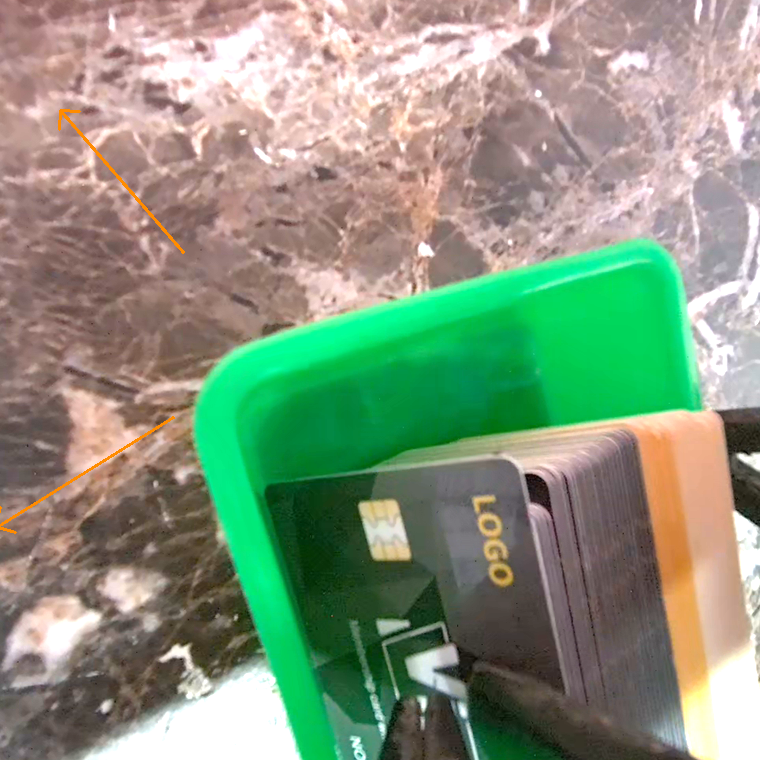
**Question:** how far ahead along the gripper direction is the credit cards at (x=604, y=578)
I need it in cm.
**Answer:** 1.0

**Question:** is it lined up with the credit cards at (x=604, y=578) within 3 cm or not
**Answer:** No

